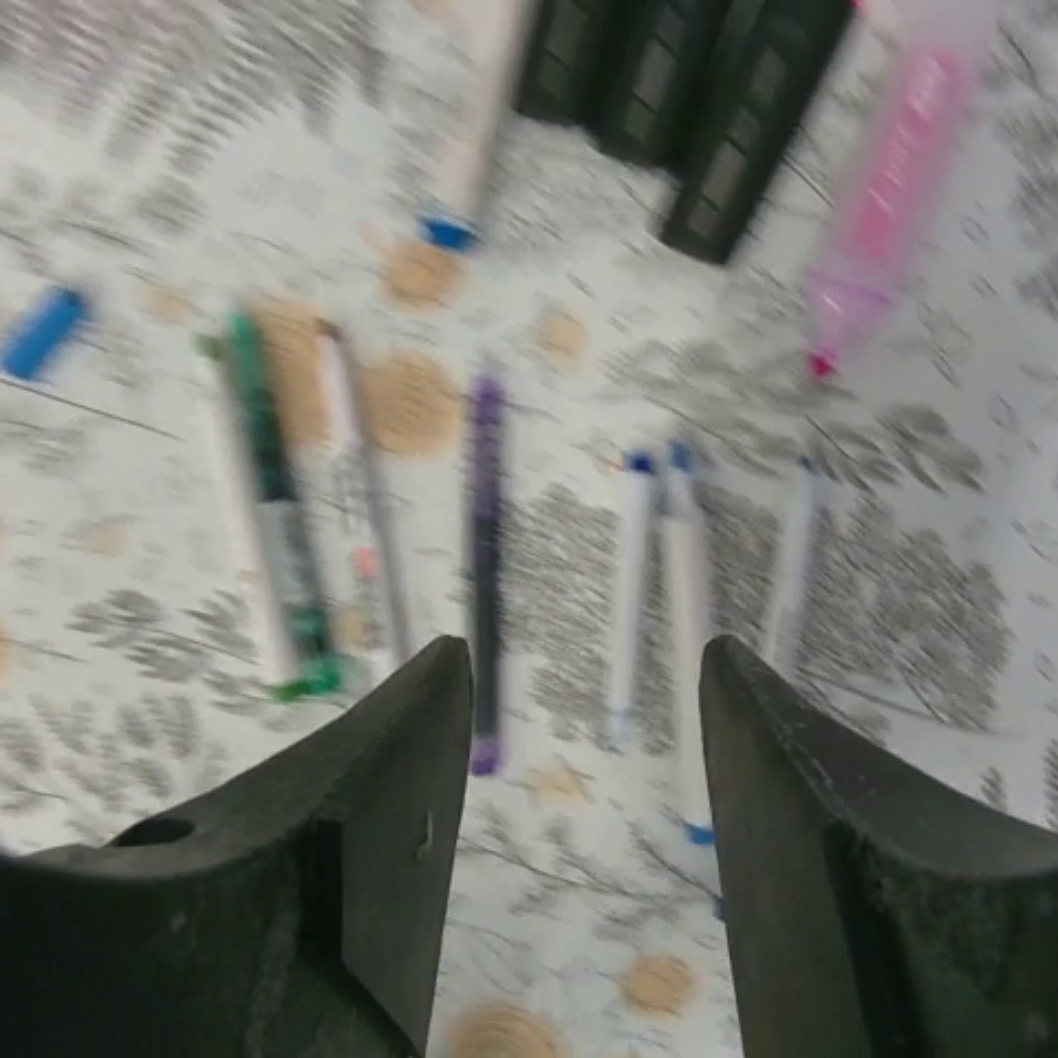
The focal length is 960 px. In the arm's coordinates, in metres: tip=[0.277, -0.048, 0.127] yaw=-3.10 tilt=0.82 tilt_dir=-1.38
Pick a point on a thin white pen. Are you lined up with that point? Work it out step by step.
Thin white pen: pixel (640, 474)
Spot straight below the gripper: (656, 578)
Error right in the image ≈ -0.005 m
Error up in the image ≈ 0.028 m
Image right, in the arm's axes = (cos(yaw), sin(yaw)) = (cos(-3.10), sin(-3.10)) = (-0.999, -0.042)
Image up, in the arm's axes = (-sin(yaw), cos(yaw)) = (0.042, -0.999)
Move = error right × image right + error up × image up = -0.005 × (-0.999, -0.042) + 0.028 × (0.042, -0.999) = (0.006, -0.028) m
New position = tip + move = (0.277, -0.048) + (0.006, -0.028) = (0.283, -0.076) m
Distance to move = √(0.006² + (-0.028)²) = 0.029 m
Lined up (within 0.02 m)? 0.029 ≥ 0.02, so no
